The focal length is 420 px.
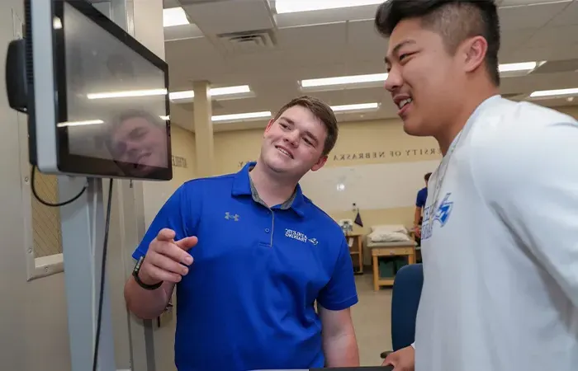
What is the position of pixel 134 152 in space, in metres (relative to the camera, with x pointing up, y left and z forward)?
(0.06, 0.30, 0.81)

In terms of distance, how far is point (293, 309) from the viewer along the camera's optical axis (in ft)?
3.96

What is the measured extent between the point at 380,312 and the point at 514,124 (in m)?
4.35

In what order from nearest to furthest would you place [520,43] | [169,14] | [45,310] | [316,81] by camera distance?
[45,310] < [169,14] < [520,43] < [316,81]

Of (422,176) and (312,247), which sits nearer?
(312,247)

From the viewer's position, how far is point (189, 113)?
616cm

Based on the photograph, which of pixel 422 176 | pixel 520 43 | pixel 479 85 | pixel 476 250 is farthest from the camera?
pixel 422 176

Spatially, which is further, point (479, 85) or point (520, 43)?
point (520, 43)

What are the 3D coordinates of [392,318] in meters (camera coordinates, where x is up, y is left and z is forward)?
(-0.64, -0.50, 2.01)

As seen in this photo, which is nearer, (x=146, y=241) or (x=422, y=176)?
(x=146, y=241)

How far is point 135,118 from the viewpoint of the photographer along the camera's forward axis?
81cm

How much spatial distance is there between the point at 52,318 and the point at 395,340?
1.50 meters

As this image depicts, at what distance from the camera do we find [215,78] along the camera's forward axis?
15.1ft

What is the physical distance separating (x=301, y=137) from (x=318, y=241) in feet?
1.07

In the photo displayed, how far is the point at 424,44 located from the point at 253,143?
23.3 feet

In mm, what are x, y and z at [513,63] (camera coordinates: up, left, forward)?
(1324, -2420, 4523)

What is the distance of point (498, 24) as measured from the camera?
0.87 metres

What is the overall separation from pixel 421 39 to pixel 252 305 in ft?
2.58

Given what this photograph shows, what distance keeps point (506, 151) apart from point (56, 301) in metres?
1.18

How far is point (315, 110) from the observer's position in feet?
4.38

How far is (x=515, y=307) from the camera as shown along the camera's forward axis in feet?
2.10

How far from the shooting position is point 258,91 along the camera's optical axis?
5.25 meters

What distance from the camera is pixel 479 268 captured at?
66 centimetres
